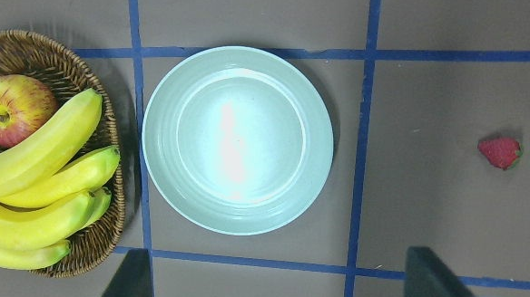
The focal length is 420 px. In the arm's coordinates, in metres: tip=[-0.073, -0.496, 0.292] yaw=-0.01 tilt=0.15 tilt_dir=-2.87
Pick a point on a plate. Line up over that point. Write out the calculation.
Plate: pixel (238, 144)
Where the gripper would land: (304, 124)
Offset right in the image ≈ -0.070 m
Offset up in the image ≈ -0.023 m
Image right, in the arm's axes = (cos(yaw), sin(yaw)) = (cos(-0.01), sin(-0.01)) = (1.000, -0.010)
Image up, in the arm's axes = (-sin(yaw), cos(yaw)) = (0.010, 1.000)
Move = offset right · image right + offset up · image up = -0.070 · (1.000, -0.010) + (-0.023) · (0.010, 1.000) = (-0.070, -0.022) m
Goal = tip + move = (-0.073, -0.496) + (-0.070, -0.022) = (-0.143, -0.518) m
Distance to move = √((-0.070)² + (-0.022)²) = 0.073 m
Lined up already (within 0.02 m)? 0.073 ≥ 0.02, so no
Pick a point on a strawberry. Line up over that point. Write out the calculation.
Strawberry: pixel (503, 151)
Where the gripper would land: (304, 124)
Offset right in the image ≈ 0.182 m
Offset up in the image ≈ -0.021 m
Image right, in the arm's axes = (cos(yaw), sin(yaw)) = (cos(-0.01), sin(-0.01)) = (1.000, -0.010)
Image up, in the arm's axes = (-sin(yaw), cos(yaw)) = (0.010, 1.000)
Move = offset right · image right + offset up · image up = 0.182 · (1.000, -0.010) + (-0.021) · (0.010, 1.000) = (0.182, -0.023) m
Goal = tip + move = (-0.073, -0.496) + (0.182, -0.023) = (0.109, -0.519) m
Distance to move = √(0.182² + (-0.023)²) = 0.183 m
Lined up already (within 0.02 m)? 0.183 ≥ 0.02, so no
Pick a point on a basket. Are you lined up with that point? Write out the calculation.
Basket: pixel (6, 52)
Where the gripper would land: (304, 124)
Offset right in the image ≈ -0.311 m
Offset up in the image ≈ 0.078 m
Image right, in the arm's axes = (cos(yaw), sin(yaw)) = (cos(-0.01), sin(-0.01)) = (1.000, -0.010)
Image up, in the arm's axes = (-sin(yaw), cos(yaw)) = (0.010, 1.000)
Move = offset right · image right + offset up · image up = -0.311 · (1.000, -0.010) + 0.078 · (0.010, 1.000) = (-0.310, 0.081) m
Goal = tip + move = (-0.073, -0.496) + (-0.310, 0.081) = (-0.383, -0.415) m
Distance to move = √((-0.310)² + 0.081²) = 0.320 m
Lined up (within 0.02 m)? 0.320 ≥ 0.02, so no
